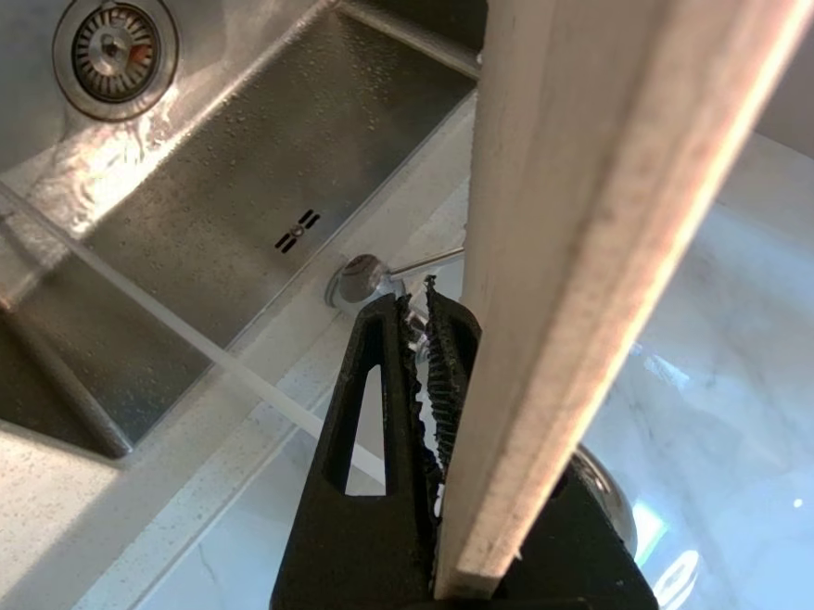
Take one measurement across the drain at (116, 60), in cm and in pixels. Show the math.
Physical size ≈ 10.9 cm
Edges: (54, 60), (176, 60)
Size in pixels = 176 − 54 = 122 px
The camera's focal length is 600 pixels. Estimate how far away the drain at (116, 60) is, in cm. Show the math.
Distance from the camera = focal length × physical size ÷ size in pixels = 600 × 10.9 ÷ 122 = 53.6 cm
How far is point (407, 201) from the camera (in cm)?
57.8
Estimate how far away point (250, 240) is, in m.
0.561
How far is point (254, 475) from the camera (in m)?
0.582
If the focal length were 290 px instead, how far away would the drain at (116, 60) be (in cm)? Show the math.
Distance from the camera = focal length × physical size ÷ size in pixels = 290 × 10.9 ÷ 122 = 25.9 cm
